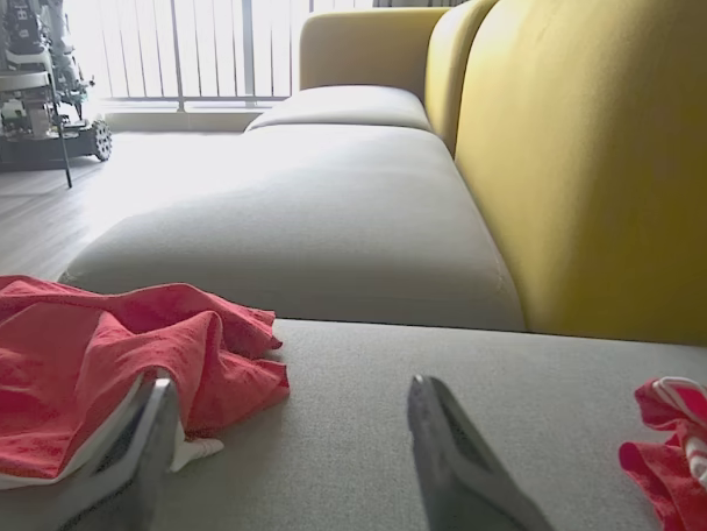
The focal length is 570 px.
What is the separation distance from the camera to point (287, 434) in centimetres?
31.3

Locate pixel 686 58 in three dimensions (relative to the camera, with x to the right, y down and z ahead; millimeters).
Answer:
(262, -163, 498)

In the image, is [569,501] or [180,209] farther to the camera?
[180,209]

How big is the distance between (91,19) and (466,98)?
3.029 metres

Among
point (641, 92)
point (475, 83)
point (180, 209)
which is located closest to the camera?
point (641, 92)

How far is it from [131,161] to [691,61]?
8.678 feet

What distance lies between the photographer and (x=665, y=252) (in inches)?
21.32

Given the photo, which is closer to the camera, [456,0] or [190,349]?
[190,349]

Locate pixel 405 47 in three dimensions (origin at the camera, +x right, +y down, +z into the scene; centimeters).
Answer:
(21.3, -90.9, 253.1)

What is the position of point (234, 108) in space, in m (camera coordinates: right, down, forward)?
(-0.729, -0.955, 3.564)

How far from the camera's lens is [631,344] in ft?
1.509

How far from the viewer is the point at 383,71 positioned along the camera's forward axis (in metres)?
2.580

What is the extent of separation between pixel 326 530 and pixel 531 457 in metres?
0.121

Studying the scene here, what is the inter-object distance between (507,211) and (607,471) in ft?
1.781

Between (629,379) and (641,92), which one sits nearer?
(629,379)

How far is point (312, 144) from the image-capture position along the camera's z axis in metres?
1.235

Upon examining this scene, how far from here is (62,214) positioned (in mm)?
1960

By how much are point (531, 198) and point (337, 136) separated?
0.696 metres

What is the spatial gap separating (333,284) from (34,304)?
338mm

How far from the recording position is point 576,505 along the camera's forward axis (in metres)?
0.279

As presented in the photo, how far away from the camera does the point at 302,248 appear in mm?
677

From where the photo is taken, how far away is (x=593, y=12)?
2.019 ft

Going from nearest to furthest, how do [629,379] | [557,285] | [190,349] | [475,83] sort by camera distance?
[190,349]
[629,379]
[557,285]
[475,83]
